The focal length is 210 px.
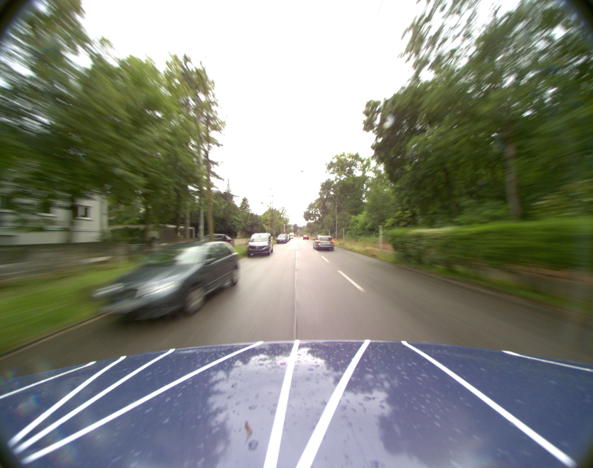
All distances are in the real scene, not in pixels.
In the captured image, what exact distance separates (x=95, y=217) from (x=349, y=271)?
77.9ft

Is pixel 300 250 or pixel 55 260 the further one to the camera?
pixel 300 250

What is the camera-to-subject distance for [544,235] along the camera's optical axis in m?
4.21

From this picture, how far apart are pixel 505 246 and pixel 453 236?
1.70m

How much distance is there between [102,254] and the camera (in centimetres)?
891

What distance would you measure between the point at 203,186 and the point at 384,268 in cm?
1312

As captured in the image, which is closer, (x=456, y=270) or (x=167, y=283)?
(x=167, y=283)

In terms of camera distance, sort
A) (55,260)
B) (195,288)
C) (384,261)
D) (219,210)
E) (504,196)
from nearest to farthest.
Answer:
1. (195,288)
2. (55,260)
3. (384,261)
4. (504,196)
5. (219,210)

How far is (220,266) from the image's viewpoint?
18.4 ft

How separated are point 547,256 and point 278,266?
30.5ft

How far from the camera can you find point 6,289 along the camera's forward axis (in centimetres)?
599

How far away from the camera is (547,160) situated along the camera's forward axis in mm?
10189

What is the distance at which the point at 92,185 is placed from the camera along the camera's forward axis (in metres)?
9.66

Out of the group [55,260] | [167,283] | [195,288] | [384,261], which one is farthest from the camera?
[384,261]

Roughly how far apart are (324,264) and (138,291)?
8.81 m

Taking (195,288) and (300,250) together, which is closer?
(195,288)

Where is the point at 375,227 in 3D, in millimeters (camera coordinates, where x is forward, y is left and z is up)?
(30127, -11300, 1275)

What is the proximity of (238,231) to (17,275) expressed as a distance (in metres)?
21.9

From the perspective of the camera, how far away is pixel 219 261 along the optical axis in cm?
559

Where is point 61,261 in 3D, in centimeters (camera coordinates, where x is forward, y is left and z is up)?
(740, 838, -89)

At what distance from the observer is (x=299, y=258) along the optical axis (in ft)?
48.2

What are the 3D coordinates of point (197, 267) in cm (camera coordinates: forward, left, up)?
(529, 255, -78)

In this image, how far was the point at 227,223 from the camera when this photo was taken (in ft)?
86.4
